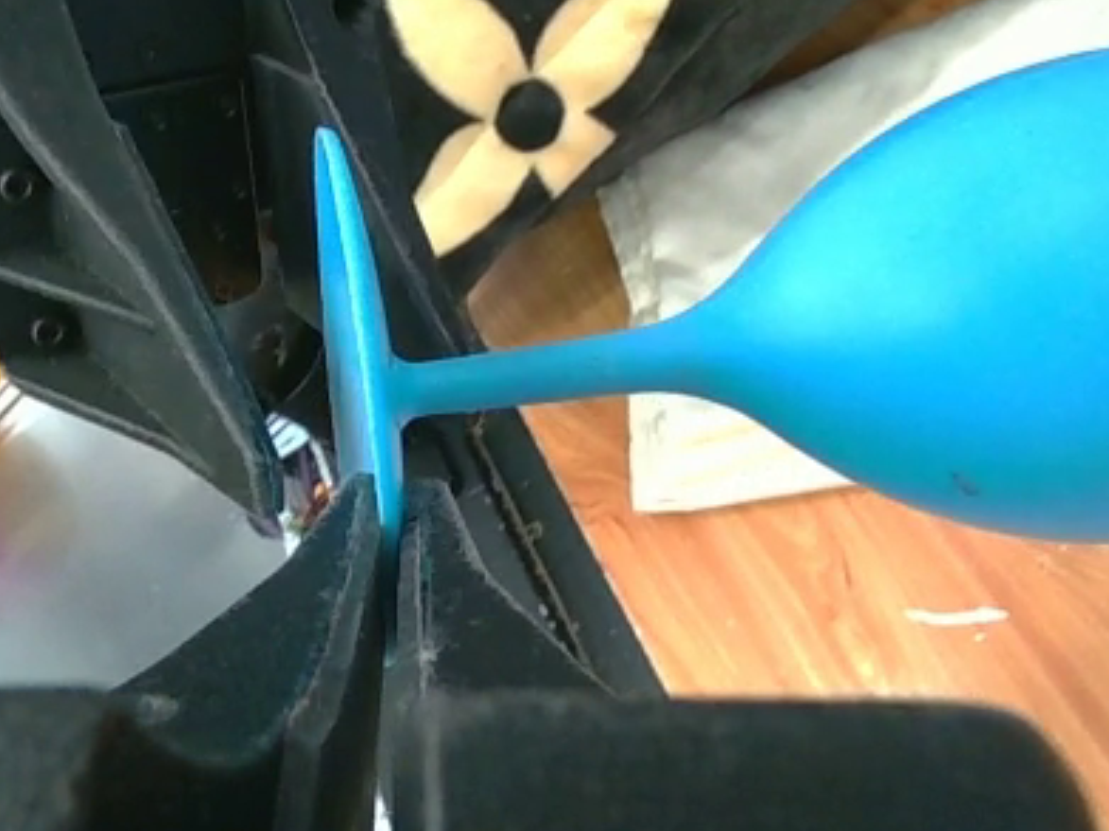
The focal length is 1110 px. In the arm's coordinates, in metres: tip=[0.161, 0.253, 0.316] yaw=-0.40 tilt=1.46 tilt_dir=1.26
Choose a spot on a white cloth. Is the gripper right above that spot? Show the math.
White cloth: pixel (684, 219)
Where the gripper would land: (1001, 821)
Error right in the image: about -0.066 m
Error up in the image: about 0.261 m
Image right, in the arm's axes = (cos(yaw), sin(yaw)) = (cos(-0.40), sin(-0.40)) = (0.921, -0.389)
Image up, in the arm's axes = (-sin(yaw), cos(yaw)) = (0.389, 0.921)
Move = error right * image right + error up * image up = -0.066 * (0.921, -0.389) + 0.261 * (0.389, 0.921) = (0.041, 0.266) m
Goal = tip + move = (0.161, 0.253) + (0.041, 0.266) = (0.202, 0.519) m
Distance to move = sqrt(0.041^2 + 0.266^2) = 0.269 m
Lined up (within 0.02 m)? 0.269 >= 0.02, so no
